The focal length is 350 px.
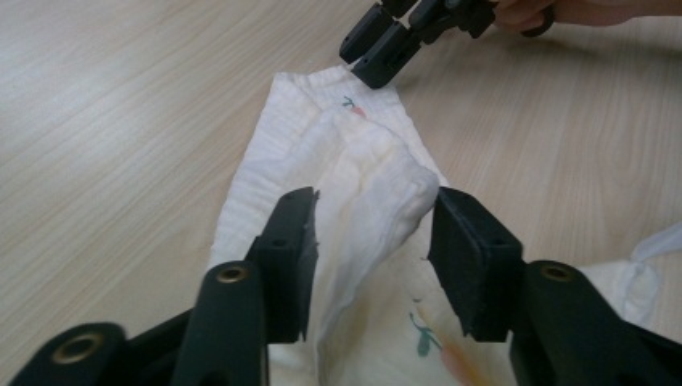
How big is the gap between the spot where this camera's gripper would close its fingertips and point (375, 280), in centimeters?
5.6

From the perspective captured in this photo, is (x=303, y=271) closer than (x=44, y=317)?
Yes

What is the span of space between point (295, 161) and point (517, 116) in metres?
0.148

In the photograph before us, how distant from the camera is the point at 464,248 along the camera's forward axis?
3.15 inches

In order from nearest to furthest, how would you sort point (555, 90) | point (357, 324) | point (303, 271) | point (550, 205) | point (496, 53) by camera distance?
point (303, 271), point (357, 324), point (550, 205), point (555, 90), point (496, 53)

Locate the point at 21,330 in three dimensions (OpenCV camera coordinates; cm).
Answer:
(-13.2, 5.7, 14.3)

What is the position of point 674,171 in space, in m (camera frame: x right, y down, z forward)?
(0.194, -0.013, 0.202)

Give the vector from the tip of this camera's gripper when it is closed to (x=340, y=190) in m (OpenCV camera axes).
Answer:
(-0.010, -0.008, -0.013)

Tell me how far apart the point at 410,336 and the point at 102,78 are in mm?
248

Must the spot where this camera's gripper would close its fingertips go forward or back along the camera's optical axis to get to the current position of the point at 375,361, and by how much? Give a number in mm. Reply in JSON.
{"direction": "forward", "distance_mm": 26}

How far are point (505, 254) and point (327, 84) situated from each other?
0.189 m

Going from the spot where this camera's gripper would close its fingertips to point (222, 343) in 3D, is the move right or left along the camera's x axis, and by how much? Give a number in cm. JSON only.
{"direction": "left", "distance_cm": 2.7}

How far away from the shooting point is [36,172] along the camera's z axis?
18.7cm

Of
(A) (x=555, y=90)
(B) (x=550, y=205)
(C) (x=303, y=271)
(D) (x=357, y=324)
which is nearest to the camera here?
(C) (x=303, y=271)

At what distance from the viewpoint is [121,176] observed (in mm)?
188

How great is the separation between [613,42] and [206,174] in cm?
31.9

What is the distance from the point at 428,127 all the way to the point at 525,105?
0.235 ft

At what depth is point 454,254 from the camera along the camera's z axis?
8.6 centimetres

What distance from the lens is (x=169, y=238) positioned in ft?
0.552

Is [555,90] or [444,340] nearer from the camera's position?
[444,340]

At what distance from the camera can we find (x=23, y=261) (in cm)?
15.9

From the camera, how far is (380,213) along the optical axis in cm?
9.4

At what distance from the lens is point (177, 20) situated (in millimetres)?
271

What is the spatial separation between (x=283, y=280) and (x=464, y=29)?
0.668 feet

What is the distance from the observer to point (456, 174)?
0.196 metres

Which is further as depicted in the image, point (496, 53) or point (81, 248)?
point (496, 53)

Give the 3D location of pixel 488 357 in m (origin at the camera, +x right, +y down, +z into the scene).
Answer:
(0.061, 0.068, 0.144)
